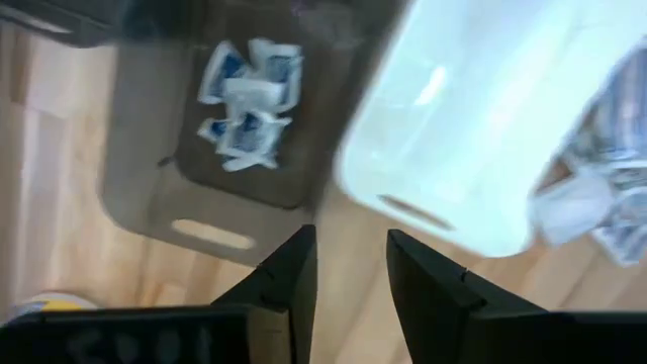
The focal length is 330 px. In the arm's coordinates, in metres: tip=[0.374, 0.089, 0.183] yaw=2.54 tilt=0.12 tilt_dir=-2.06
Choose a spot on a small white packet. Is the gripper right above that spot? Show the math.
Small white packet: pixel (573, 203)
Going straight down, the gripper lands at: (342, 161)
Error right in the picture ≈ 0.239 m
Error up in the picture ≈ -0.052 m
Picture right, in the arm's axes = (cos(yaw), sin(yaw)) = (cos(2.54), sin(2.54)) = (-0.824, 0.566)
Picture up, in the arm's axes = (-sin(yaw), cos(yaw)) = (-0.566, -0.824)
Move = error right × picture right + error up × picture up = 0.239 × (-0.824, 0.566) + (-0.052) × (-0.566, -0.824) = (-0.168, 0.178) m
New position = tip + move = (0.374, 0.089) + (-0.168, 0.178) = (0.206, 0.267) m
Distance to move = √((-0.168)² + 0.178²) = 0.245 m
Lined up (within 0.02 m)? 0.245 ≥ 0.02, so no
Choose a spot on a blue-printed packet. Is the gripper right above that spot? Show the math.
Blue-printed packet: pixel (248, 143)
Going straight down, the gripper lands at: (342, 161)
Error right in the picture ≈ -0.078 m
Error up in the picture ≈ 0.017 m
Picture right, in the arm's axes = (cos(yaw), sin(yaw)) = (cos(2.54), sin(2.54)) = (-0.824, 0.566)
Picture up, in the arm's axes = (-sin(yaw), cos(yaw)) = (-0.566, -0.824)
Move = error right × picture right + error up × picture up = -0.078 × (-0.824, 0.566) + 0.017 × (-0.566, -0.824) = (0.055, -0.058) m
New position = tip + move = (0.374, 0.089) + (0.055, -0.058) = (0.429, 0.031) m
Distance to move = √(0.055² + (-0.058)²) = 0.080 m
Lined up (within 0.02 m)? 0.080 ≥ 0.02, so no
